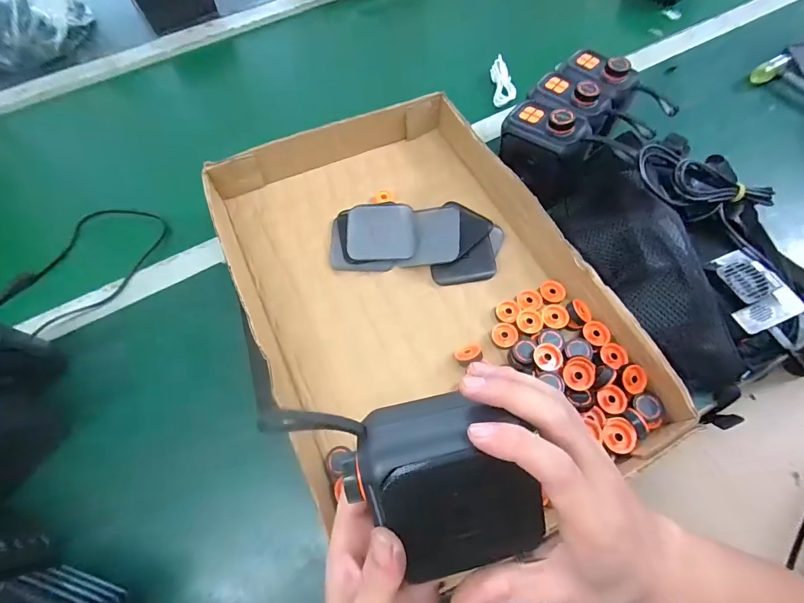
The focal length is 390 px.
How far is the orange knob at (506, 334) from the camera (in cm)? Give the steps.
Endpoints: (490, 335), (519, 335)
Actual span: about 3.0 cm
Span in the image = 519 - 490 = 29 px
Distance = focal length * actual span / span in the image = 390 * 3.0 / 29 = 40.3 cm
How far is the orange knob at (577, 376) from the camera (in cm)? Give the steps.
Endpoints: (579, 356), (579, 391)
Actual span: about 3.2 cm
Span in the image = 391 - 356 = 35 px
Distance = focal length * actual span / span in the image = 390 * 3.2 / 35 = 35.7 cm
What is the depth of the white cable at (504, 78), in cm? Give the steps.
Endpoints: (500, 54), (505, 105)
Actual span: about 7.7 cm
Span in the image = sqrt((505 - 500)^2 + (105 - 54)^2) = 51 px
Distance = focal length * actual span / span in the image = 390 * 7.7 / 51 = 58.9 cm
